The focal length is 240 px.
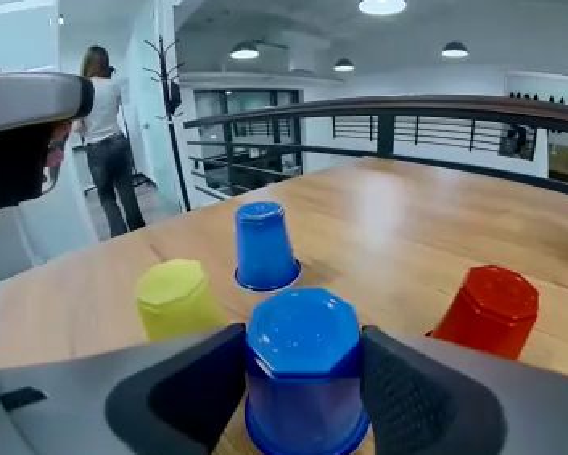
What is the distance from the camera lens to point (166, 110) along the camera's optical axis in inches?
77.59

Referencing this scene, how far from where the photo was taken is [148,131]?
2.762 m

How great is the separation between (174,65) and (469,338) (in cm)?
261.7

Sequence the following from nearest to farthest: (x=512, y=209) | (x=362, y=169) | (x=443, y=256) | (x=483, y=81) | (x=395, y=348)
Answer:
(x=395, y=348)
(x=443, y=256)
(x=512, y=209)
(x=362, y=169)
(x=483, y=81)

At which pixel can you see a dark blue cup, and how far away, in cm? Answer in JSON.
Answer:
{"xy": [304, 380], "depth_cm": 8.0}

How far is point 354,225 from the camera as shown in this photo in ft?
1.181

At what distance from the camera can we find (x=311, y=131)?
23.051ft

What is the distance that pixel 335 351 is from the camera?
87mm

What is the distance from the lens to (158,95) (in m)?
2.049

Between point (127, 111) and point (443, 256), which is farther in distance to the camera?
point (127, 111)

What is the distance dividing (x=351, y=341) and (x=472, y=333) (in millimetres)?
79

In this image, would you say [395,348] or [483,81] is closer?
[395,348]

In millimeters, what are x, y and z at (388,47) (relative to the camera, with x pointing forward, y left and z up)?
(4465, -2352, 4137)

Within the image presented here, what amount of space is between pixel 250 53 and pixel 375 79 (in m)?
3.241

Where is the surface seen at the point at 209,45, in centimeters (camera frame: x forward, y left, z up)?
(438.3, 165.8, 386.1)

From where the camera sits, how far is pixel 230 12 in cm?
372.7

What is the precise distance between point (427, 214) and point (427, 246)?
10.9 centimetres

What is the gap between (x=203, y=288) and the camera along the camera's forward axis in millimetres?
148
